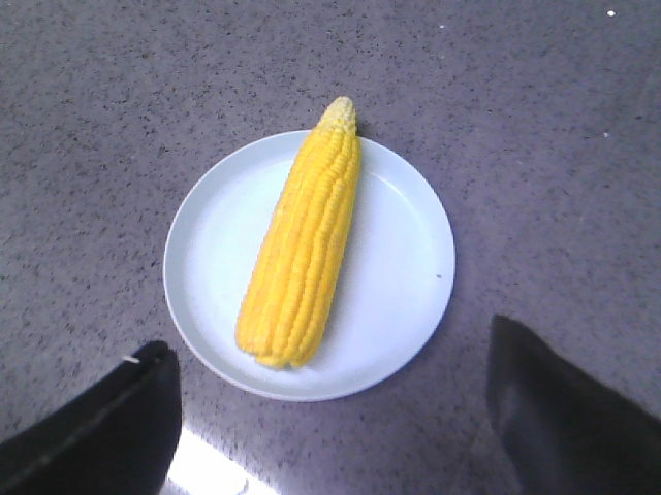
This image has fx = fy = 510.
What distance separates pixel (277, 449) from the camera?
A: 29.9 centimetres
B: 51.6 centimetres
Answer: A
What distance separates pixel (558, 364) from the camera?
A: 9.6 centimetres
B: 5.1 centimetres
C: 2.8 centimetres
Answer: A
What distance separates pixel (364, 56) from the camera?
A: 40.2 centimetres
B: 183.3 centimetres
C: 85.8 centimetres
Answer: A
